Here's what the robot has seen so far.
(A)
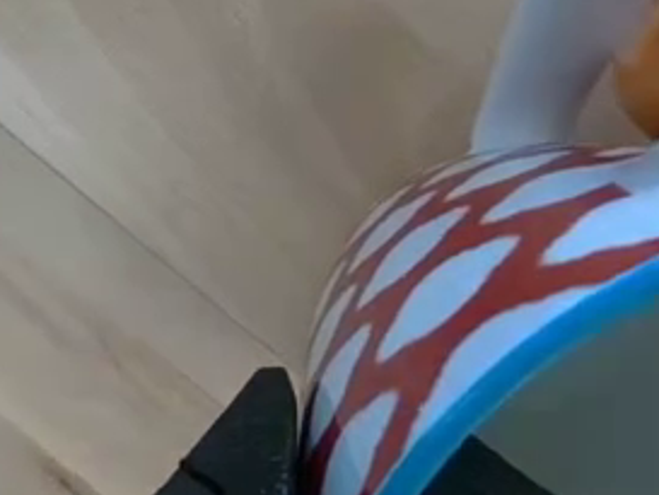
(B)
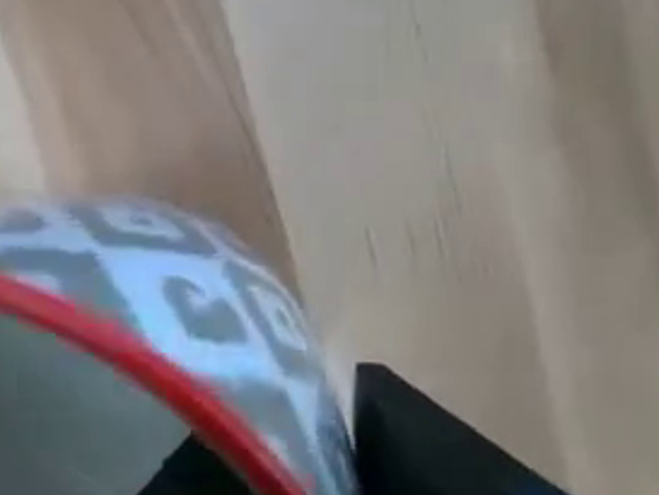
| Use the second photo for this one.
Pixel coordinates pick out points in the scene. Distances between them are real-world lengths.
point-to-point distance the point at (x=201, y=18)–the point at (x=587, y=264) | 0.09 m |
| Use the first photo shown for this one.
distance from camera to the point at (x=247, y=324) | 0.17 m |
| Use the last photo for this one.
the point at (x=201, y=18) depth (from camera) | 0.15 m |
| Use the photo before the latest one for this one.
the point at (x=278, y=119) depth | 0.17 m |
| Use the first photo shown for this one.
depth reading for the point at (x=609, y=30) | 0.12 m |
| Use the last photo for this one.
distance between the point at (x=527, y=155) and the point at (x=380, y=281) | 0.04 m |
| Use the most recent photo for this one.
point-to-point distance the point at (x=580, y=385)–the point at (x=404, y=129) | 0.06 m |
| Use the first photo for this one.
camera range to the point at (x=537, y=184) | 0.10 m |
